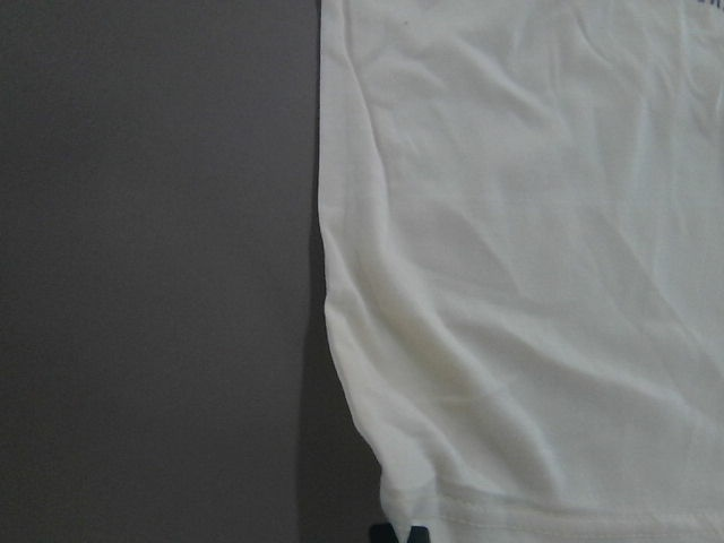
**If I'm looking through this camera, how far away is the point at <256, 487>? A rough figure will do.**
17 cm.

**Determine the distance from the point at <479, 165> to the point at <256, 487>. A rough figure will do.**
14 cm.

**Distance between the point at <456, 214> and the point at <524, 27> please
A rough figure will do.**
8 cm.

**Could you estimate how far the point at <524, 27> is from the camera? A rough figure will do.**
21 cm.

